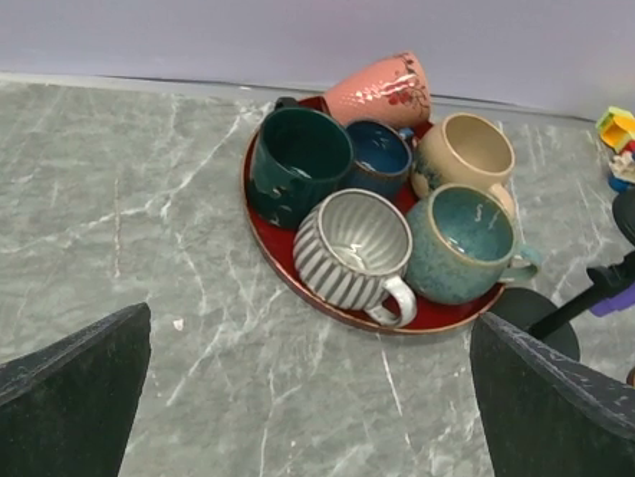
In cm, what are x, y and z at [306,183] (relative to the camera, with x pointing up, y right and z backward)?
(4.8, -0.9, -49.3)

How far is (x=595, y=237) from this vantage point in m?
0.696

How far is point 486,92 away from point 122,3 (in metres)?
0.479

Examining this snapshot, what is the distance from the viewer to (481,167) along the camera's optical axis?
60.3 centimetres

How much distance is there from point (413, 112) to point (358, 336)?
0.810ft

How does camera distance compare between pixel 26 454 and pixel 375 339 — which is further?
pixel 375 339

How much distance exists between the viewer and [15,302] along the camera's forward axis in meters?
0.439

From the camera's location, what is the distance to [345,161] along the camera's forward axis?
1.717 feet

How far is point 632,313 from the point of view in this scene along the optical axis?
0.641 meters

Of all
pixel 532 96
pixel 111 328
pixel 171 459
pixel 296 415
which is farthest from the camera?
pixel 532 96

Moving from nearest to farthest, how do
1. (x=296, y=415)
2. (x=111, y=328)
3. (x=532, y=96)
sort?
(x=111, y=328) < (x=296, y=415) < (x=532, y=96)

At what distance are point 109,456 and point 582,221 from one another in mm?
699

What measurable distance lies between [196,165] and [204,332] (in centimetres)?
18.0

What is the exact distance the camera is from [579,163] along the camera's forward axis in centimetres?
77.4

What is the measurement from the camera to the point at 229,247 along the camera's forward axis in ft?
1.724

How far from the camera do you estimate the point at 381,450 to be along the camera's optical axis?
18.12 inches

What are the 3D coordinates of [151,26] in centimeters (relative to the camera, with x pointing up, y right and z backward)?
(21.6, -16.9, -58.2)

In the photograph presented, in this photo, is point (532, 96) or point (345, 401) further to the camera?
point (532, 96)

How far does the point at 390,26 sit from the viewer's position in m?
0.651

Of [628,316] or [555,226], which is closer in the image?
[628,316]

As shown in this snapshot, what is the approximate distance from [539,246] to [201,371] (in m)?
0.421

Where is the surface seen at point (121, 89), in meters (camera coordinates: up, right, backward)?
(0.155, -0.204, -0.593)

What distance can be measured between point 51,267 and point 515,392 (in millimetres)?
437
